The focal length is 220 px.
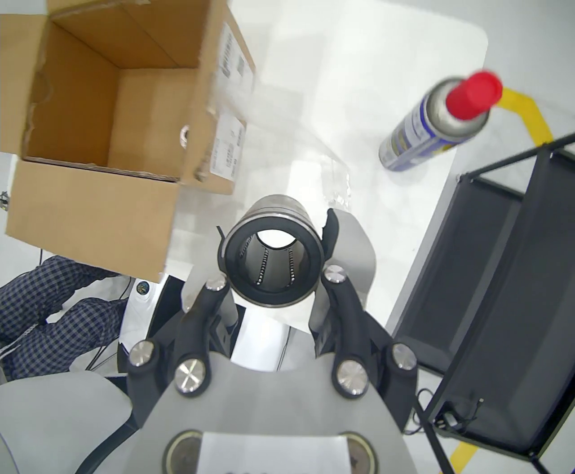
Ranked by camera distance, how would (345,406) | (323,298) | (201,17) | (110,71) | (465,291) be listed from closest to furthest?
(345,406) < (323,298) < (201,17) < (110,71) < (465,291)

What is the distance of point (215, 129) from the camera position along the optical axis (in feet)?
0.944

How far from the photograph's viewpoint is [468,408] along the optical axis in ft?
1.662

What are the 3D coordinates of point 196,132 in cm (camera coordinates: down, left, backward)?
(-11.2, 9.5, -24.8)

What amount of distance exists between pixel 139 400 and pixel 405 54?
20.05 inches

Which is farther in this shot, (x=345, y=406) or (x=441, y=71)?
(x=441, y=71)

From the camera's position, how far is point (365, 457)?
0.044 metres

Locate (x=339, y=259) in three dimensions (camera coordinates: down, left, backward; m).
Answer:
(0.013, -0.026, -0.090)

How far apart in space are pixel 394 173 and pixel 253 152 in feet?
0.823

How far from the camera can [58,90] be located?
1.078 feet

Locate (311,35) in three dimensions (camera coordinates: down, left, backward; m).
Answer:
(-0.345, -0.062, -0.363)

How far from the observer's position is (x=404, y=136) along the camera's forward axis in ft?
0.819

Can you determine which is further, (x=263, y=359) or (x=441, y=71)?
(x=263, y=359)

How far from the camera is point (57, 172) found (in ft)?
0.930

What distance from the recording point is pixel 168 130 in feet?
1.368

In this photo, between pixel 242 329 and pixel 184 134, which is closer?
pixel 184 134

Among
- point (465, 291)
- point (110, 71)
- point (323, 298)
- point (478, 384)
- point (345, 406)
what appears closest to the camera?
point (345, 406)

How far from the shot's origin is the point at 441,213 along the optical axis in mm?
914

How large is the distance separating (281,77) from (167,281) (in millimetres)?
680

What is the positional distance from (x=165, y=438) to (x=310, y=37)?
1.672ft

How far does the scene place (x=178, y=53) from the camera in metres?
0.358

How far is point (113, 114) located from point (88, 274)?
656 millimetres

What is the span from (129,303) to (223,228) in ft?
1.954
